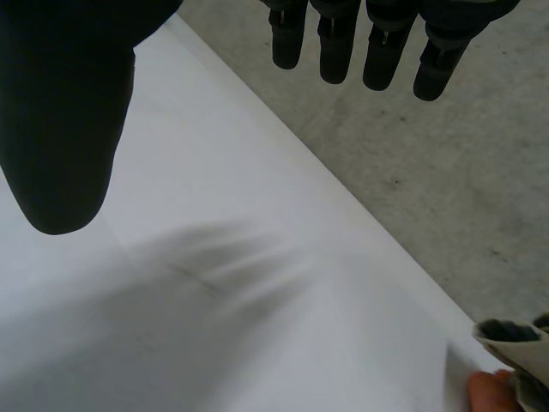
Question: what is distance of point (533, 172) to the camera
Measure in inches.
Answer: 21.0

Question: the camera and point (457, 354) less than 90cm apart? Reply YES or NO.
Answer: YES

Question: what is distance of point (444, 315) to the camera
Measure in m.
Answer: 0.498

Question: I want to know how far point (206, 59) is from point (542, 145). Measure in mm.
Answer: 631

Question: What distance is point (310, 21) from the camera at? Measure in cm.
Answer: 70.6

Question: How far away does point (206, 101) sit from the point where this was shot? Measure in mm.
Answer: 490

